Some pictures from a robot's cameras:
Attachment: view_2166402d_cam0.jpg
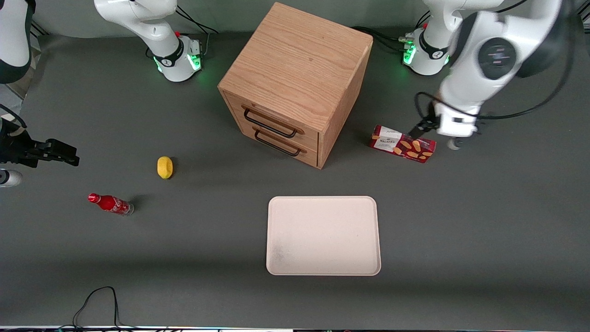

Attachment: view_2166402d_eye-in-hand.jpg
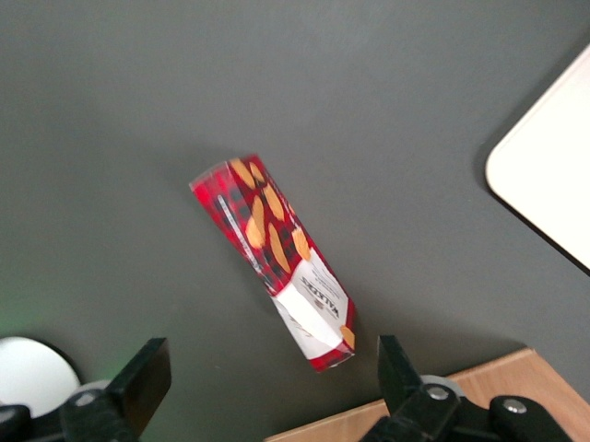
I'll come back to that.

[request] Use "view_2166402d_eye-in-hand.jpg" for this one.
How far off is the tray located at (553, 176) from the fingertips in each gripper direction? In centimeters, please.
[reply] 27.3cm right, 6.9cm up, 21.0cm forward
